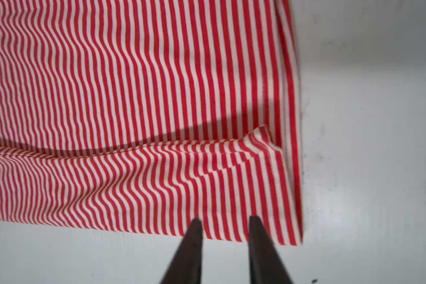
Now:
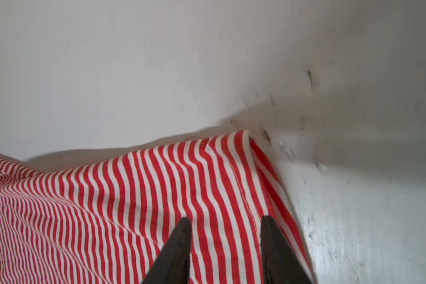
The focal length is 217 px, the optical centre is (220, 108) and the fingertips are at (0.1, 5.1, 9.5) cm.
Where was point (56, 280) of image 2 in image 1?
[38, 79]
